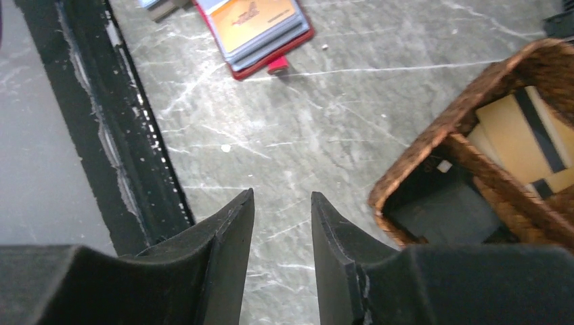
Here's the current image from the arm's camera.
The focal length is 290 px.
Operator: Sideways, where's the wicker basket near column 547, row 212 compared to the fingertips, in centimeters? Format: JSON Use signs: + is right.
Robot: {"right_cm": 19.6}
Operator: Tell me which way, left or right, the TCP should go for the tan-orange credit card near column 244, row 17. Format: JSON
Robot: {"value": "left"}
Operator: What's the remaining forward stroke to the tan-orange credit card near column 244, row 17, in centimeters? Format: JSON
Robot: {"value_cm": 24.3}
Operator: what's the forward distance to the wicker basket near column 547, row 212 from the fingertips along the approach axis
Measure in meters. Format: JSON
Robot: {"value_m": 0.029}
